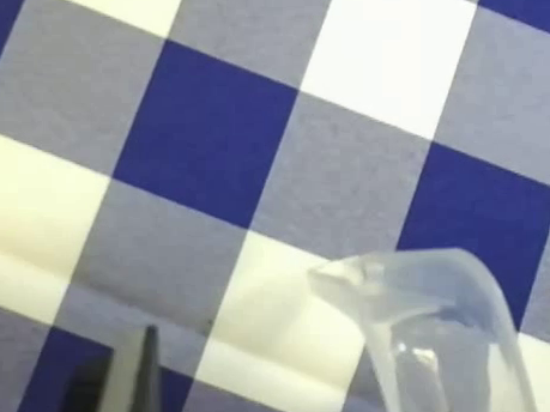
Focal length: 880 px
The estimated distance from the surface at x=206, y=132 to the surface at x=482, y=235 is 83 mm.
In camera coordinates, the surface at x=169, y=138 has a depth of 244 mm.
In this image, the depth of the surface at x=258, y=135 is roughly 248 mm.
Looking through the camera, the surface at x=482, y=235 is about 252 mm away.
Relative to the camera, the surface at x=206, y=132 sits at a depth of 246 mm.
In this image, the depth of the surface at x=280, y=11 is roughly 257 mm.
distance from the surface at x=169, y=138 to the surface at x=333, y=61 is roughly 52 mm
The surface at x=280, y=11 and the surface at x=258, y=135 sit about 38 mm from each other.
